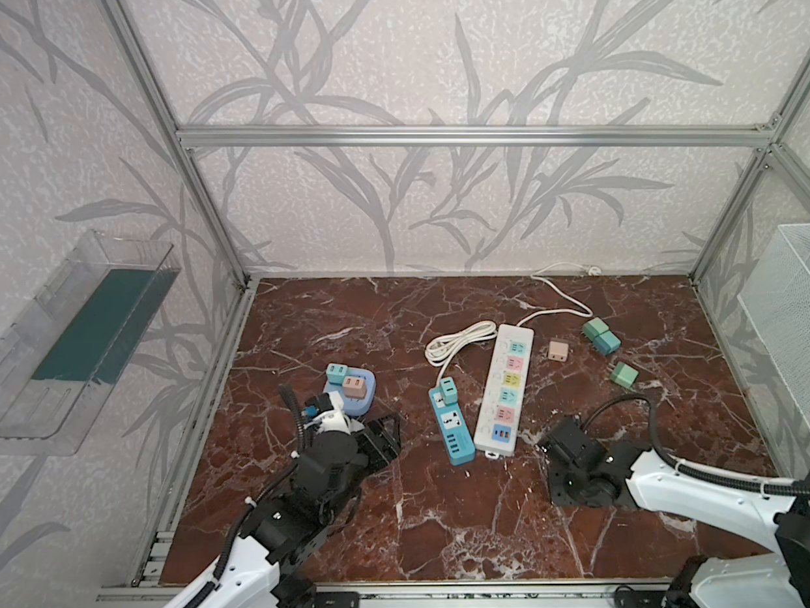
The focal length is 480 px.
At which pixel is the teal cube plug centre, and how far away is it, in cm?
(336, 373), 97.2 cm
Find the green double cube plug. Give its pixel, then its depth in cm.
(602, 337), 109.0 cm
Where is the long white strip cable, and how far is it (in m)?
(533, 277), 1.231 m
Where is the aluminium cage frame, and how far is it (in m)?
(184, 137), 0.964 m
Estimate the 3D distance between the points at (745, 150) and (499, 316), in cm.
63.7
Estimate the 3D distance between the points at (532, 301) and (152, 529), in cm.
93.0
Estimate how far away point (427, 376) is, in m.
1.053
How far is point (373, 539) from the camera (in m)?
0.839
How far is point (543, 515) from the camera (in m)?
0.866
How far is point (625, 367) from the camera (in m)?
1.044
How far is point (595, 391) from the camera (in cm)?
103.6
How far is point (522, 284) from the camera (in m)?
1.241
